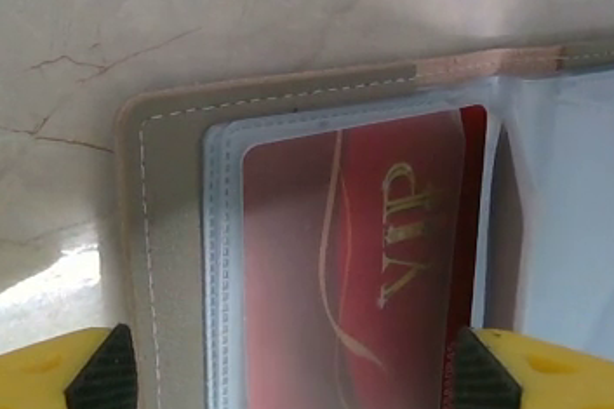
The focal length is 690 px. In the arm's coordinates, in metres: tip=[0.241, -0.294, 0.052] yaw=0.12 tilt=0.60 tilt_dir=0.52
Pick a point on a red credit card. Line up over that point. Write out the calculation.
Red credit card: pixel (359, 225)
Where the gripper would land: (212, 289)
Error right in the picture: about 0.030 m
Error up in the picture: about 0.005 m
Picture right, in the arm's axes = (cos(yaw), sin(yaw)) = (cos(0.12), sin(0.12)) = (0.993, 0.120)
Picture up, in the arm's axes = (-sin(yaw), cos(yaw)) = (-0.120, 0.993)
Move = error right * picture right + error up * picture up = 0.030 * (0.993, 0.120) + 0.005 * (-0.120, 0.993) = (0.029, 0.009) m
Goal = tip + move = (0.241, -0.294) + (0.029, 0.009) = (0.270, -0.285) m
Length of the move = sqrt(0.029^2 + 0.009^2) = 0.030 m
Lined up before the move (within 0.02 m)? 0.030 >= 0.02, so no
